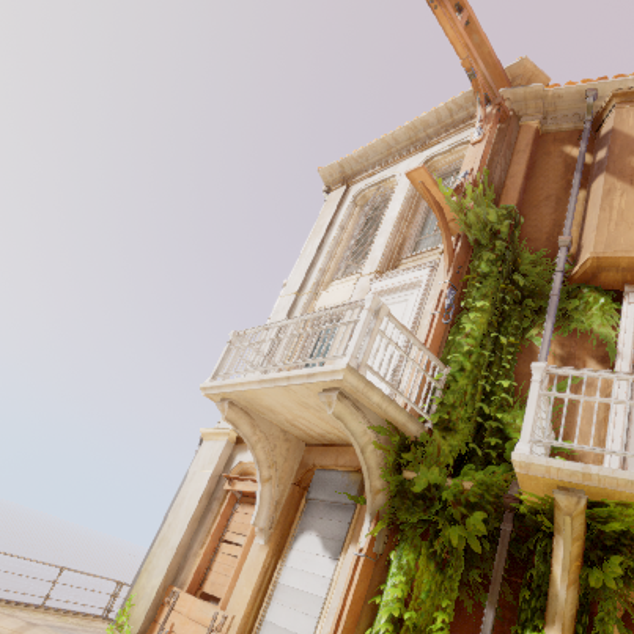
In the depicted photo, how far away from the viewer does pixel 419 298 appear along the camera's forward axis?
9.18 meters

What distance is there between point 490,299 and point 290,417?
148 inches

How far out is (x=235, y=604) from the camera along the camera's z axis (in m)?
7.79

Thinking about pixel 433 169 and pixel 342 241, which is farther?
pixel 342 241

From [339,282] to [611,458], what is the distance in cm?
769

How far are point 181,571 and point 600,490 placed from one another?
796cm

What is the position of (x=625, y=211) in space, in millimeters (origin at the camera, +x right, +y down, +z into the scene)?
(4869, -1644, 7672)

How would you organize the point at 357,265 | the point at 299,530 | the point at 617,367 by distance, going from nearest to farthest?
the point at 617,367 < the point at 299,530 < the point at 357,265

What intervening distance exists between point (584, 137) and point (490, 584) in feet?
26.9

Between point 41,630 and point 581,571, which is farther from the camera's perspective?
point 41,630

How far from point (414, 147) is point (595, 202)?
573cm

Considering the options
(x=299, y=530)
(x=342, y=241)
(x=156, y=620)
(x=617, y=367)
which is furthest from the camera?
(x=342, y=241)

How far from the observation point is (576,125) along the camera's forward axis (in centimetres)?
1000

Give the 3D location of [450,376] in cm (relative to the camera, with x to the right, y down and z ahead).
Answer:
(202, 91, 730)

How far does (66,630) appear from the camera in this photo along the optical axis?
11047 mm

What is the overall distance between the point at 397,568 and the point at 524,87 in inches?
373

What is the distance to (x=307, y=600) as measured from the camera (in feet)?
23.1

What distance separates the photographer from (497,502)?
5.93m

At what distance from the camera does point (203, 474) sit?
10.5 meters

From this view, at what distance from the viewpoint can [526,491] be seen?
494 centimetres

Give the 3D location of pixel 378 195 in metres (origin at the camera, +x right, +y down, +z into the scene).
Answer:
(1.69, -3.12, 13.70)

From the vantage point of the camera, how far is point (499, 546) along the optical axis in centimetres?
555

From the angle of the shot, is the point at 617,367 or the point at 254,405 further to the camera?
the point at 254,405
